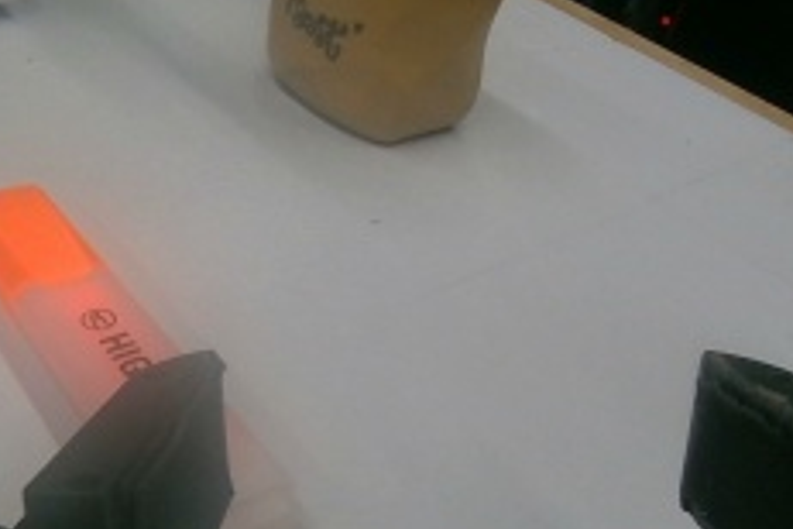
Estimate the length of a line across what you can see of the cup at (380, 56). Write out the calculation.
Actual size ~ 8.0 cm
Opposite edges: (269, 56), (482, 56)
Apparent size = 482 - 269 = 213 px
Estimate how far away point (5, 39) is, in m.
0.272
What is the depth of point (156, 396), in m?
0.084
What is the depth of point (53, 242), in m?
0.176
